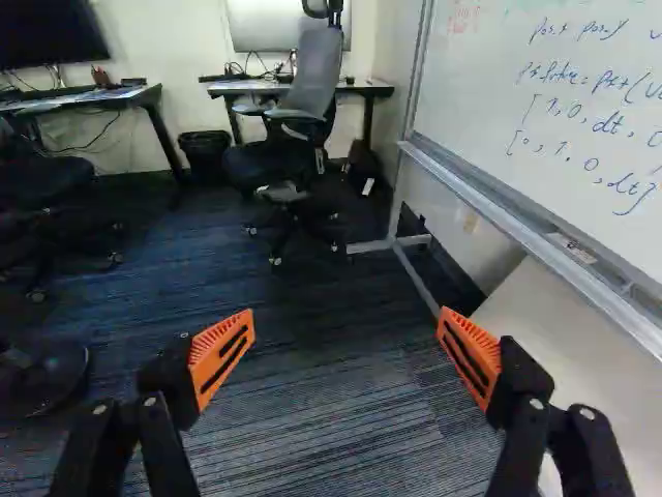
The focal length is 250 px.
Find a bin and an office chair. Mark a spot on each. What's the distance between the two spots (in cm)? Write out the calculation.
Bin: pixel (205, 152), depth: about 198.4 cm
Office chair: pixel (296, 114), depth: about 94.2 cm
Offset in the image plane: about 97.8 cm
Depth offset = 198.4 - 94.2 = 104.2 cm
Distance = sqrt(offset in the image plane^2 + depth offset^2) = sqrt(97.8^2 + 104.2^2) = 142.9 cm
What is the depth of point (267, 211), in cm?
187.3
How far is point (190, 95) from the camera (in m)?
1.900
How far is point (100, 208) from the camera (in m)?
1.865
